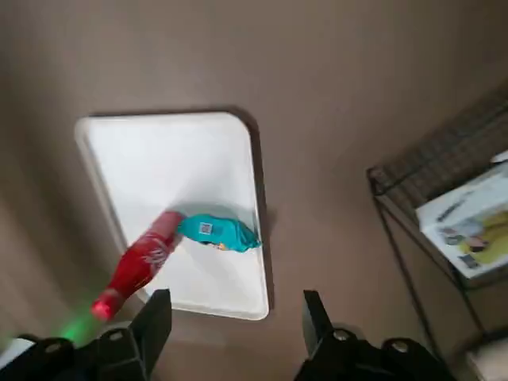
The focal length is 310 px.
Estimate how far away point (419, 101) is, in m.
0.331
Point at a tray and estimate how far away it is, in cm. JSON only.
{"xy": [170, 159], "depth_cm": 44.7}
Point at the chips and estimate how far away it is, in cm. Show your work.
Position in the image: (219, 232)
Opposite edges: (179, 223), (258, 239)
Apparent size = √((258 - 179)² + (239 - 223)²) = 81 px
Real size ≈ 12.2 cm
Depth = focal length · real size / apparent size = 310 · 12.2 / 81 = 46.7 cm
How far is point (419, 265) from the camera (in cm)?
43.3
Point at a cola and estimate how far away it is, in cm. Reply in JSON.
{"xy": [136, 268], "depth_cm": 38.7}
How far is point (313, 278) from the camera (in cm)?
49.4
